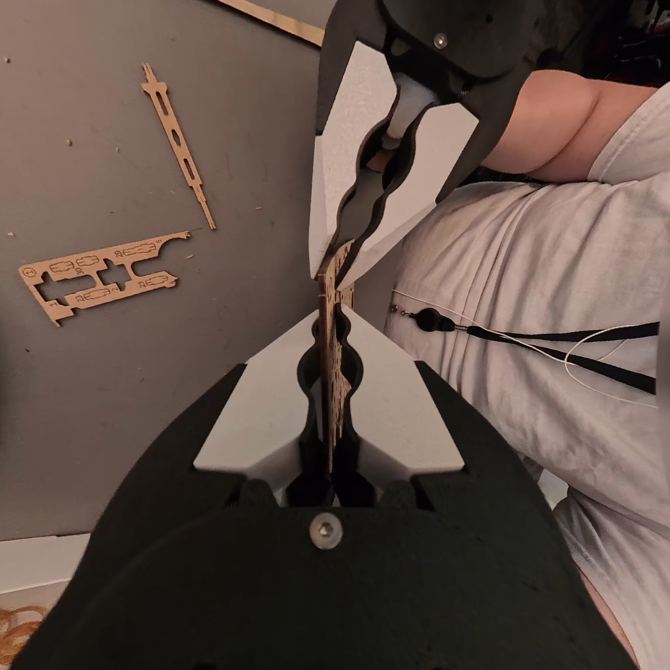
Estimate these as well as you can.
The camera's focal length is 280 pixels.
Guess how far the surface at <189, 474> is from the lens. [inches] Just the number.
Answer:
2.5
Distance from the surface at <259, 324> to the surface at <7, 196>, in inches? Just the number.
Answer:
5.7
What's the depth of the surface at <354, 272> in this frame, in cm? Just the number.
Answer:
14.6
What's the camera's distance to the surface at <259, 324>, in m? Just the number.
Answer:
0.225
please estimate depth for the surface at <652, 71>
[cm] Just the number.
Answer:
123.0
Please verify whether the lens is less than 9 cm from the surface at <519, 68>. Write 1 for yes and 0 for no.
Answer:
0
